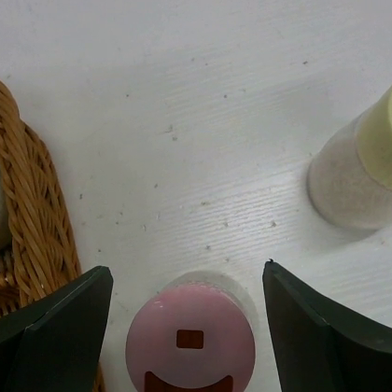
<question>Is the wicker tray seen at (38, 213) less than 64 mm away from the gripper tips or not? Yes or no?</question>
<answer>No.</answer>
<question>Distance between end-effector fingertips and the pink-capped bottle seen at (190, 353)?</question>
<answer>The fingertips are 33 mm from the pink-capped bottle seen at (190, 353).</answer>
